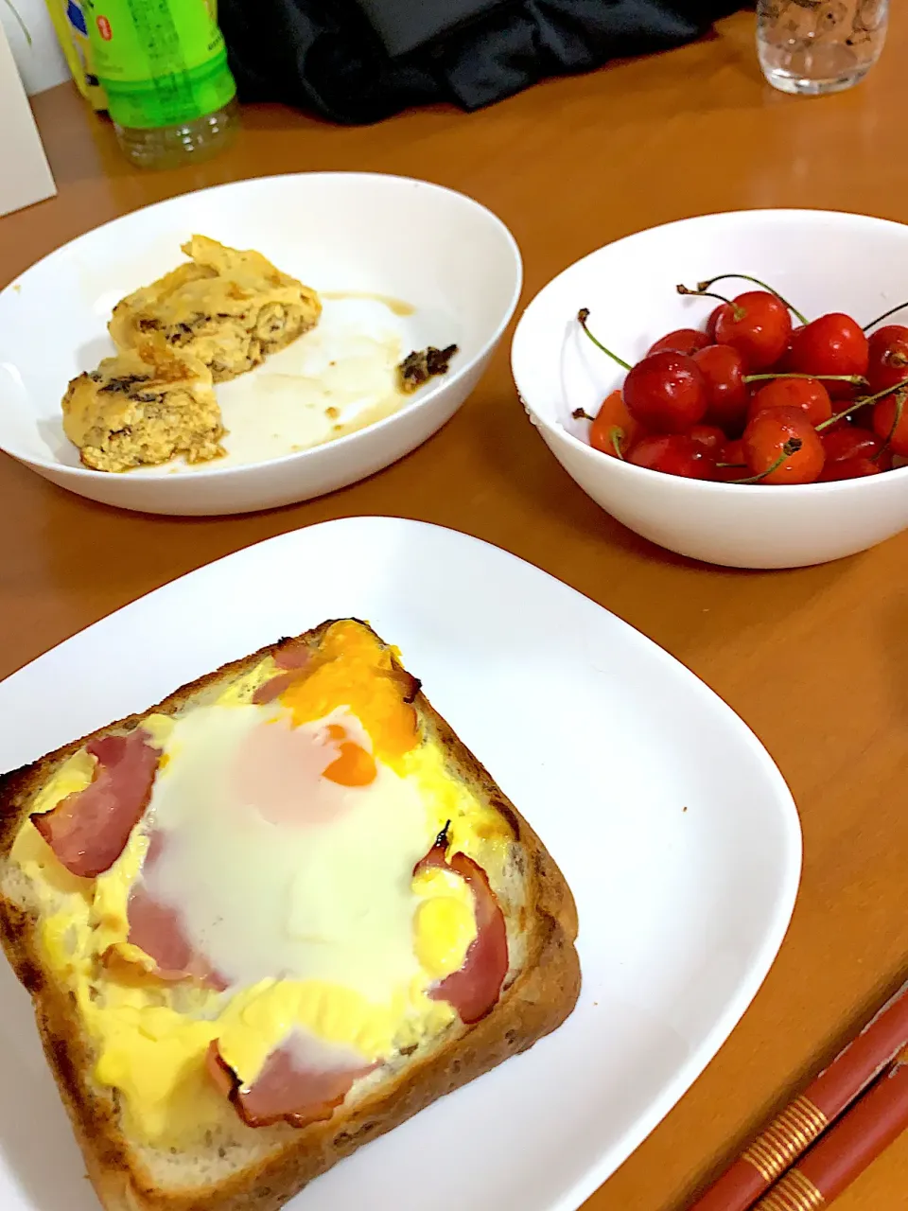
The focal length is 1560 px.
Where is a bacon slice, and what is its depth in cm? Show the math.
Position in the image: (483, 946)
Endpoints: (446, 827), (483, 1016)
Size in pixels = √((483 - 446)² + (1016 - 827)²) = 193 px
Physical size ≈ 4.1 cm
Depth = focal length × physical size / size in pixels = 1560 × 4.1 / 193 = 33.1 cm
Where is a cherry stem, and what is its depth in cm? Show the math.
Position in the image: (817, 377)
Endpoints: (743, 377), (890, 389)
Size in pixels = √((890 - 743)² + (389 - 377)²) = 147 px
Physical size ≈ 3.8 cm
Depth = focal length × physical size / size in pixels = 1560 × 3.8 / 147 = 40.3 cm
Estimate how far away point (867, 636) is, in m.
0.404
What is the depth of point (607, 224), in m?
0.569
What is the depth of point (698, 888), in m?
0.353
